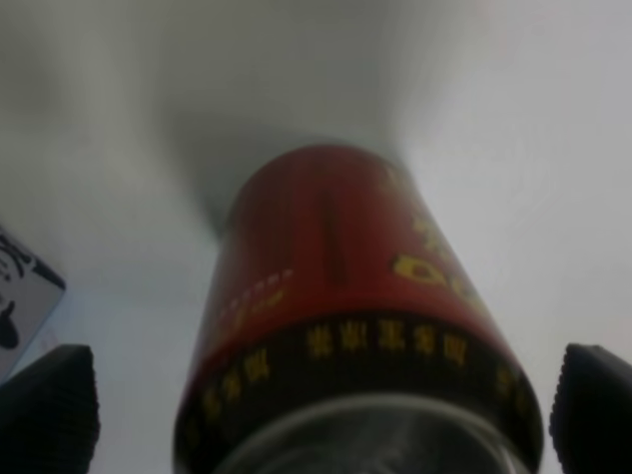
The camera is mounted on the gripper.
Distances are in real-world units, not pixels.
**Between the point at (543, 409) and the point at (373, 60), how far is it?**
140 millimetres

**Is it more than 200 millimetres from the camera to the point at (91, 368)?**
nope

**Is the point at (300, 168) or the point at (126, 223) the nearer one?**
the point at (300, 168)

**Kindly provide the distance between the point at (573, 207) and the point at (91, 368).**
150 millimetres

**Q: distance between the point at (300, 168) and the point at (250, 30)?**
43 millimetres

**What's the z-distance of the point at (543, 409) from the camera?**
222 millimetres

